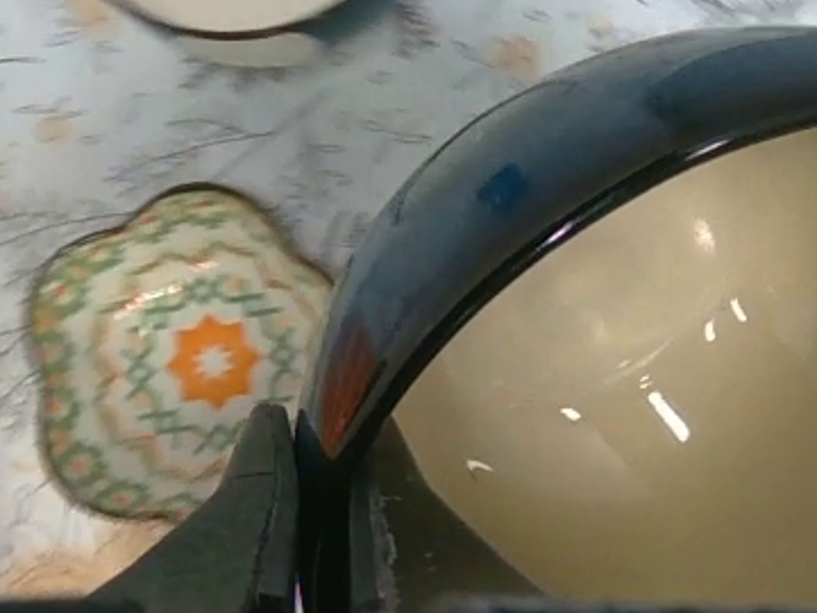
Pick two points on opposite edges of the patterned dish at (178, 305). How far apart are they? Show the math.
Actual size ≈ 9.4 cm
Opposite edges: (46, 461), (277, 230)
Size in the image = √((277 - 46)² + (461 - 230)²) = 327 px
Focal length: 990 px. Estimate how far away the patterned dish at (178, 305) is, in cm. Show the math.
Depth = focal length · actual size / size in the image = 990 · 9.4 / 327 = 28.5 cm
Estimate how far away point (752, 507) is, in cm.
16.9
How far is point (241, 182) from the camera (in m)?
0.32
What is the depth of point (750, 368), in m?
0.17
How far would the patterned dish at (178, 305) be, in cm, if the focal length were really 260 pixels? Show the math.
Depth = focal length · actual size / size in the image = 260 · 9.4 / 327 = 7.5 cm
